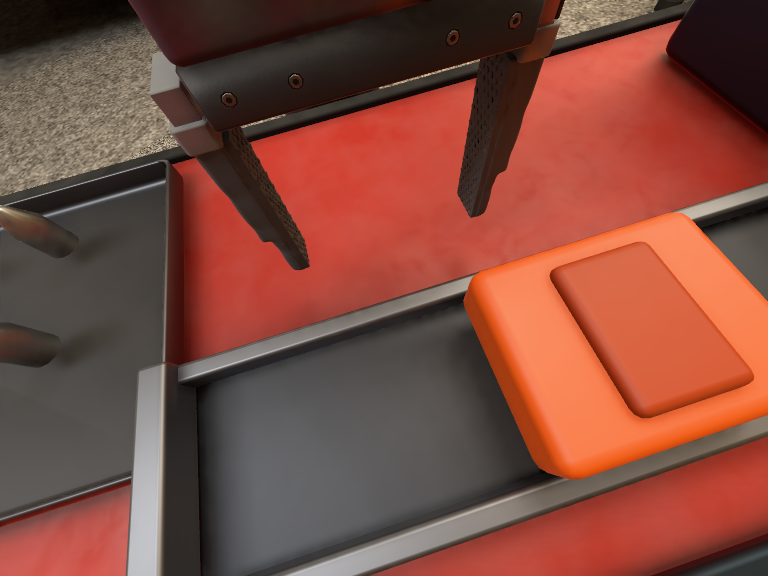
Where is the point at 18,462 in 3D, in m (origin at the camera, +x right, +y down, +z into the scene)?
(-0.255, 0.122, 0.217)

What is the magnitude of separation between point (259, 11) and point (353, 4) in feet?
0.08

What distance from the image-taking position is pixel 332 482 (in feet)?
0.57

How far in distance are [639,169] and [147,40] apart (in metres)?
3.16

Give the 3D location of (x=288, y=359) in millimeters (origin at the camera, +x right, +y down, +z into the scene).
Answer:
(-64, 48, 208)

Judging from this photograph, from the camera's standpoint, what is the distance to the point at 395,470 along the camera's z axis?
175mm

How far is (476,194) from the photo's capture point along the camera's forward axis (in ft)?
0.61

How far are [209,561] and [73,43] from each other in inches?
142.10

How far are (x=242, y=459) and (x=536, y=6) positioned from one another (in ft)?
0.81

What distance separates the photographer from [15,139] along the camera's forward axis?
1.84 m

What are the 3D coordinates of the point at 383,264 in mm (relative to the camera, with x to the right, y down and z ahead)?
(0, -20, 262)

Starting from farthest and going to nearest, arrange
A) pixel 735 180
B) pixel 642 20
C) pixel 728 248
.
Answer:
pixel 642 20 → pixel 735 180 → pixel 728 248

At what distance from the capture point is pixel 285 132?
344 millimetres

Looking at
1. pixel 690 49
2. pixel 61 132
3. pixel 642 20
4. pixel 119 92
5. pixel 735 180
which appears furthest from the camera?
pixel 119 92

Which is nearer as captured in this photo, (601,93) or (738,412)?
(738,412)

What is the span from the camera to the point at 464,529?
145 mm

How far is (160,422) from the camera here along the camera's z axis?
0.17 meters

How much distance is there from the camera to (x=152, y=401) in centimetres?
17.3

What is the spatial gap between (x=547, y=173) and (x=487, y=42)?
8.71 inches

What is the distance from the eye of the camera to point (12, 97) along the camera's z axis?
80.46 inches

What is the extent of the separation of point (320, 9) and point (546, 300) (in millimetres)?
136

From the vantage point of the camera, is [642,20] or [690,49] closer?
[690,49]
